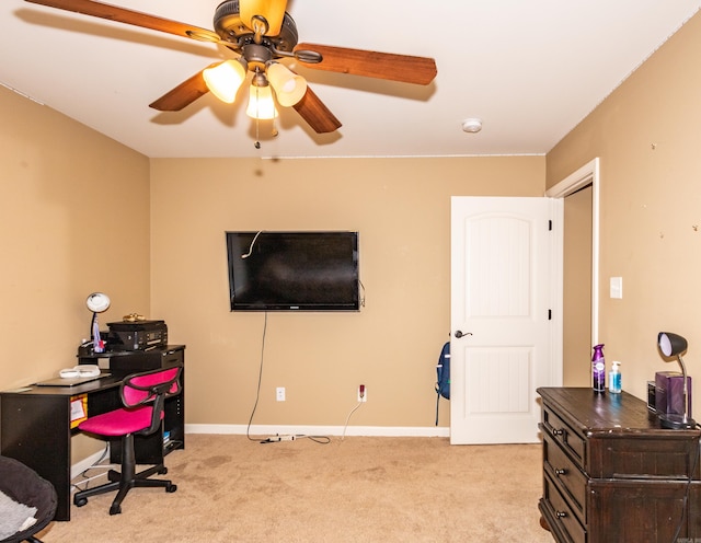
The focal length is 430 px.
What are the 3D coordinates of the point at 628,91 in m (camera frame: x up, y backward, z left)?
(1.00, -2.38, -1.54)

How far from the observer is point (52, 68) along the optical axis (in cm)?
237

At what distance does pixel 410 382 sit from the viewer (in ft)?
12.8

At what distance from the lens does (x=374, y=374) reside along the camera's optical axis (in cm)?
391

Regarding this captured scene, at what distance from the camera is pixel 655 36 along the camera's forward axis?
2004mm

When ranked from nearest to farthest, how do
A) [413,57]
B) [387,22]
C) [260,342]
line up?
[413,57], [387,22], [260,342]

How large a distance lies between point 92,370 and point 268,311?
139cm

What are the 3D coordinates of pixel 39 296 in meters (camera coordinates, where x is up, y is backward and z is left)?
(-0.16, -2.84, 2.05)

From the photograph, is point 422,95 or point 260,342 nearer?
point 422,95

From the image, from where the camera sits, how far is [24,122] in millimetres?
2711

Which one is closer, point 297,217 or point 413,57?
point 413,57

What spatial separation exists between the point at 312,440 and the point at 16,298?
96.1 inches

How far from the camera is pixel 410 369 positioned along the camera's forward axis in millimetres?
3889

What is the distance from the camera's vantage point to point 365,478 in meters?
3.03

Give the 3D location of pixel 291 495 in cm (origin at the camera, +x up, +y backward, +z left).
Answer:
(-147, -282, 38)

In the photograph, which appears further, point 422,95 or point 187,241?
point 187,241

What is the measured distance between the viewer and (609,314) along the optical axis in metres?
2.58

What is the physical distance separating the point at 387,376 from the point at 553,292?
63.3 inches

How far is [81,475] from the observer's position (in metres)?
3.16

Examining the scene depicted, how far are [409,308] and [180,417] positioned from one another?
2.17m

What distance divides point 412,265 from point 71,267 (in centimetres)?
270

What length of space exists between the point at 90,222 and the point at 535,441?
3.99 metres

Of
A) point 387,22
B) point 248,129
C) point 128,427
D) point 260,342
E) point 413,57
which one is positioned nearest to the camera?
point 413,57
